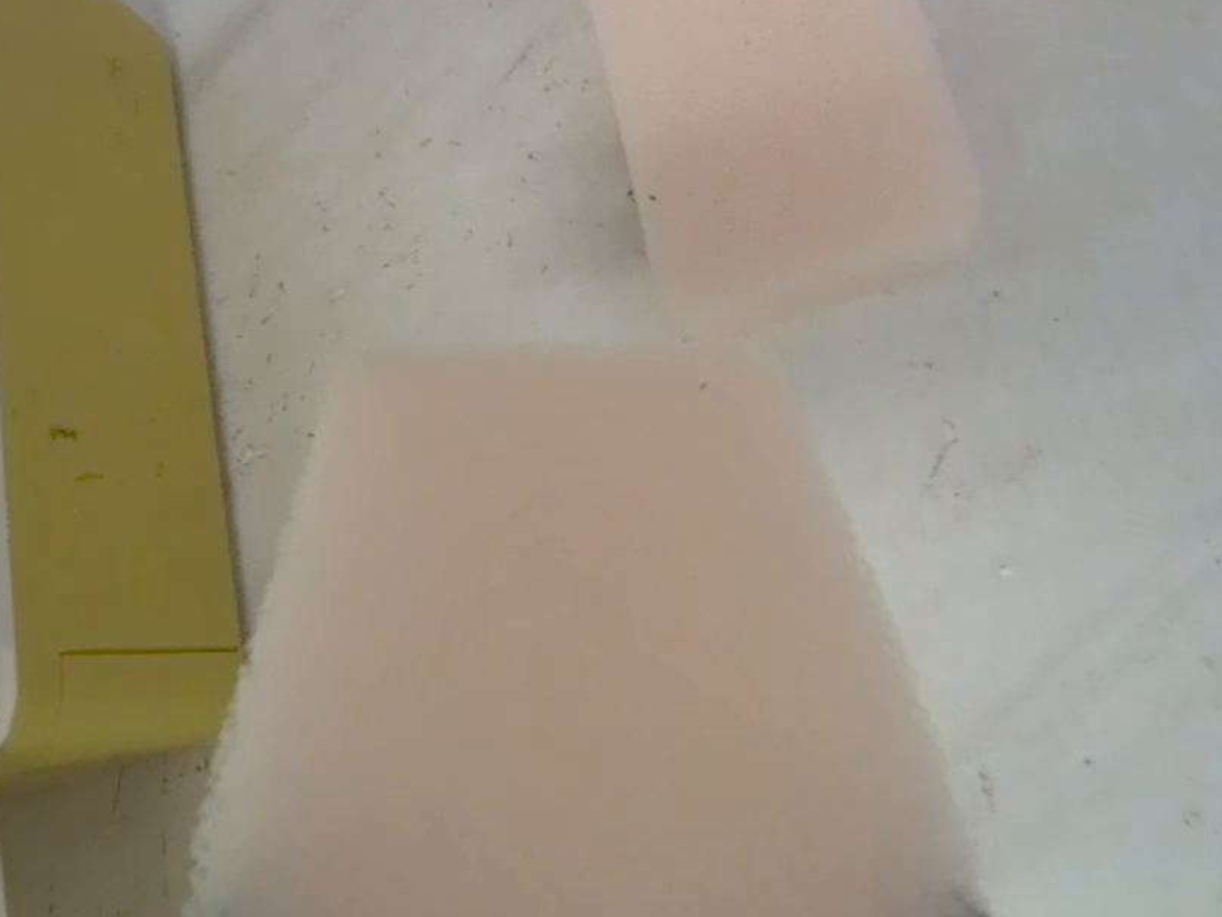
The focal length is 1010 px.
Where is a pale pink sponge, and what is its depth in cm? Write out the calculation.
Position in the image: (798, 154)
Edge pixels: (616, 110), (921, 11)
Apparent size = √((921 − 616)² + (110 − 11)²) = 321 px
True size ≈ 7.0 cm
Depth = focal length × true size ÷ apparent size = 1010 × 7.0 ÷ 321 = 22.0 cm
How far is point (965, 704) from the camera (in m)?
0.212
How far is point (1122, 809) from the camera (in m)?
0.200
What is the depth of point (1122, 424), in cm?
21.6
